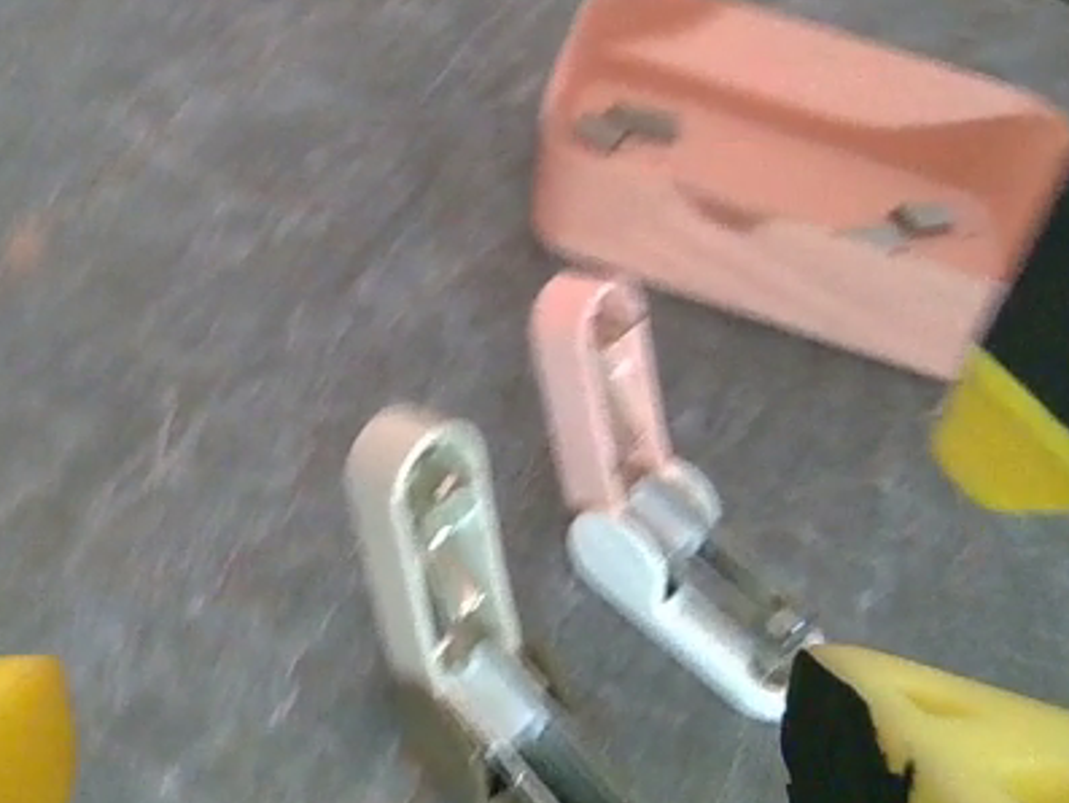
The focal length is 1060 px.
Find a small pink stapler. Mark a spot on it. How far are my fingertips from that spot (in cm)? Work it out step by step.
Where the fingertips would meet: at (425, 704), depth ≈ 9.4 cm
Small pink stapler: at (650, 551), depth ≈ 24.3 cm
Forward = object depth − fingertip depth = 24.3 − 9.4 = 14.9 cm
Right of the fingertips ≈ 5.3 cm
Down from the fingertips ≈ 2.0 cm
Straight-line distance = √(forward² + right² + down²) = √(14.9² + 5.3² + 2.0²) = 15.9 cm
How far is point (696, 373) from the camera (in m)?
0.320
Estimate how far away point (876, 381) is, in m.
0.331
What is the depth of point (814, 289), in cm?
32.3
